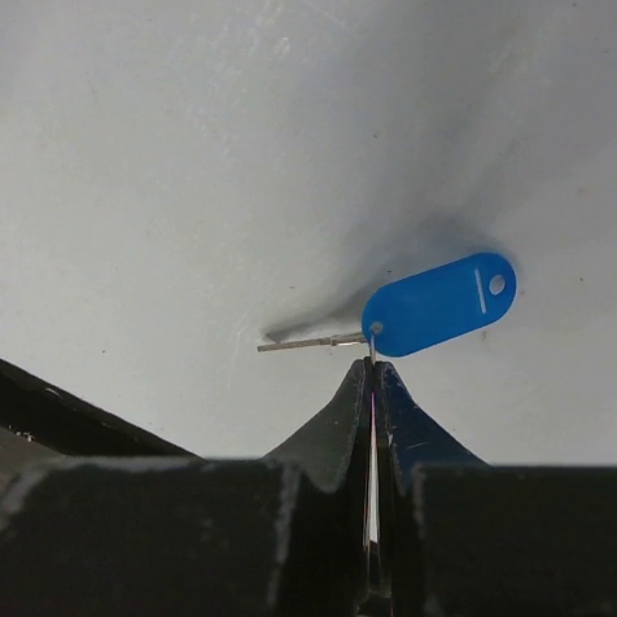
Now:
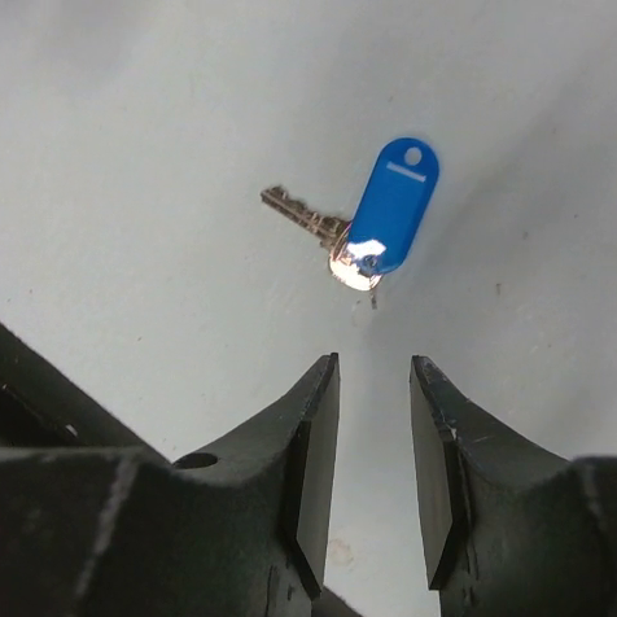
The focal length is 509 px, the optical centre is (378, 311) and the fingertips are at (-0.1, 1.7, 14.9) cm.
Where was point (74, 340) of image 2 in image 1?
[29, 348]
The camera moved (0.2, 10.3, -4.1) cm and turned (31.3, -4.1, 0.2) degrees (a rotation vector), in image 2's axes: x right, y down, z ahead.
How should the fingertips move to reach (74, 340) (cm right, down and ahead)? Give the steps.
Match in image 1: (29, 348)
Lens distortion: small
With the camera's turn undone = (29, 348) rotated by (-31.3, 4.1, -0.2) degrees = (13, 664)
Parallax in y = 664 - 340 = 324 px
Pixels from centre = 664 - 311 = 353 px
Depth = (focal length * move down - pixels from centre * move ahead) / parallax = (509 * 10.3 - 353 * (-4.1)) / 324 = (5242.7 - (-1447.3)) / 324 = 6690 / 324 = 20.6 cm
Right of the camera = (x - centre x) * depth / focal length = (74 - 378) * 20.6 / 509 = -12.3 cm
Down from the camera = (y - centre y) * depth / focal length = (340 - 311) * 20.6 / 509 = 1.2 cm
From the fingertips = (right, down, depth) - fingertips = (-12.3, 1.2, 20.6) - (-0.1, 1.7, 14.9) = (-12.2, -0.5, 5.7) cm
If I closed now, would that point be between the fingertips? no
